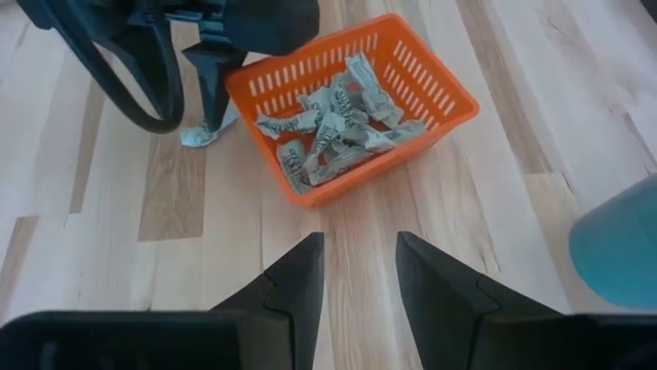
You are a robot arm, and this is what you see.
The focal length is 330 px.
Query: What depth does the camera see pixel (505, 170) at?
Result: 28.2 centimetres.
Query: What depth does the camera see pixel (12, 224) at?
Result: 23.8 centimetres.
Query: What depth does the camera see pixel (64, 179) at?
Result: 25.4 centimetres.
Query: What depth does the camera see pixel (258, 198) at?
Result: 25.8 centimetres.
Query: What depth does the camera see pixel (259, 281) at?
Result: 7.1 centimetres.
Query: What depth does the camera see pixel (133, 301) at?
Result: 22.2 centimetres.
